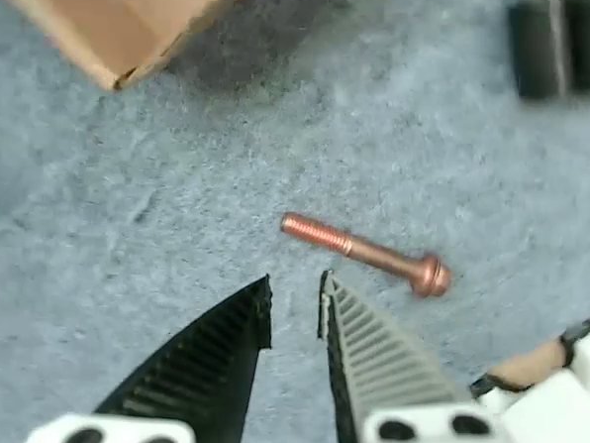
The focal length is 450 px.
* **pixel (449, 440) vs the bolt at pixel (362, 250) nearer camera:** pixel (449, 440)
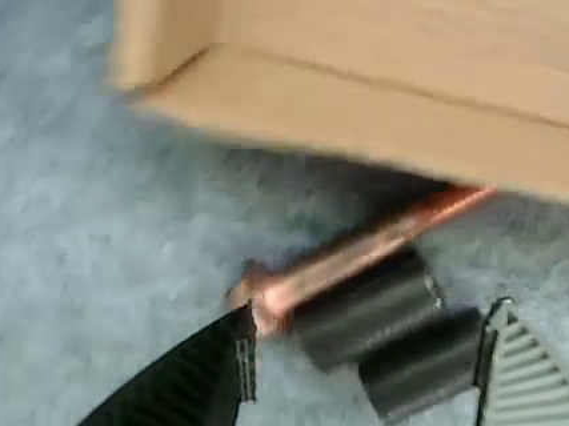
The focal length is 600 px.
* **pixel (469, 28) vs the grey carpet at pixel (4, 221) nearer camera:** pixel (469, 28)
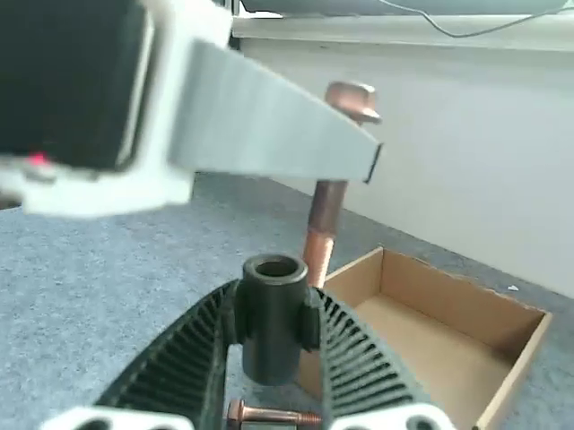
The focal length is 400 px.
* **pixel (436, 29) vs the black sleeve at pixel (271, 313) nearer camera:** the black sleeve at pixel (271, 313)
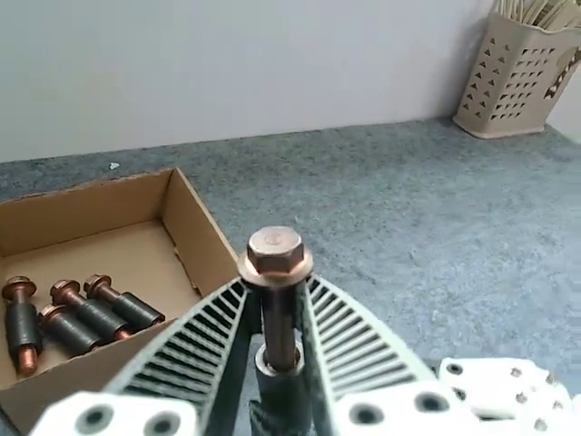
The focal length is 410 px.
* **the wall at pixel (227, 63) vs the copper-coloured bolt at pixel (274, 255) nearer camera:** the copper-coloured bolt
